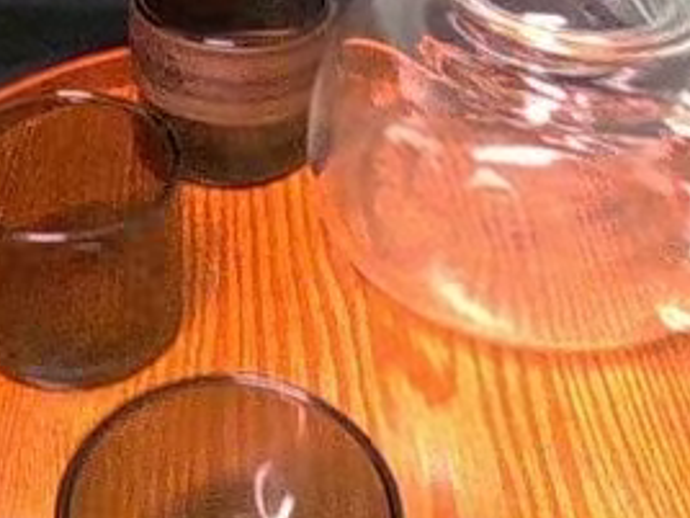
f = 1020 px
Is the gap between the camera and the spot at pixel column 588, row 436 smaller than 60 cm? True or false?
true
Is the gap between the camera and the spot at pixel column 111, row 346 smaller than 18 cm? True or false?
false
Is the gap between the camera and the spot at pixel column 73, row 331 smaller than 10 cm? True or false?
false
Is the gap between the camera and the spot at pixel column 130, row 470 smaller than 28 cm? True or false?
true
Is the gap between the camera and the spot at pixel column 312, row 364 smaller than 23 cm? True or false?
false
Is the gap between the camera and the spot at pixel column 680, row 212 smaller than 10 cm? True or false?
false
